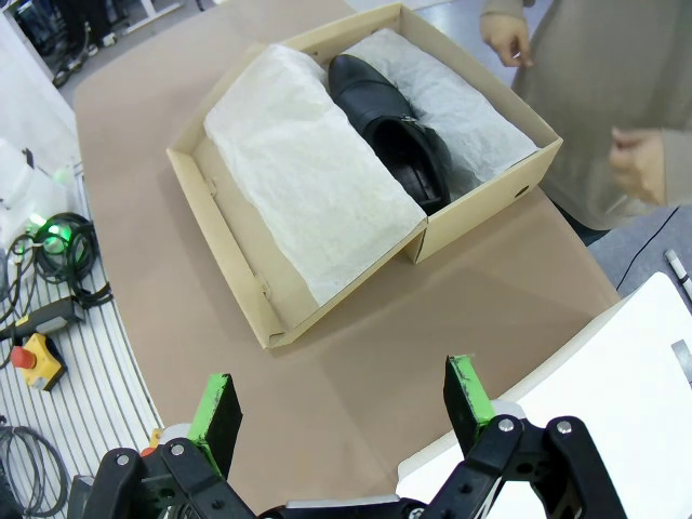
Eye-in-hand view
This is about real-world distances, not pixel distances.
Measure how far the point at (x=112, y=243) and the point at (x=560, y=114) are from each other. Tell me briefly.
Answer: Roughly 74.9 centimetres in a straight line.
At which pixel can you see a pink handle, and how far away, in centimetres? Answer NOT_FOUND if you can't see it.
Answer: NOT_FOUND
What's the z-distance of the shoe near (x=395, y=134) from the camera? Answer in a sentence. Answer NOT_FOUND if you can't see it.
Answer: The camera is 44.8 centimetres from the shoe near (x=395, y=134).
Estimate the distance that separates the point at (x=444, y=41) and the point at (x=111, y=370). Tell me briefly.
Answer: Roughly 73.9 centimetres in a straight line.
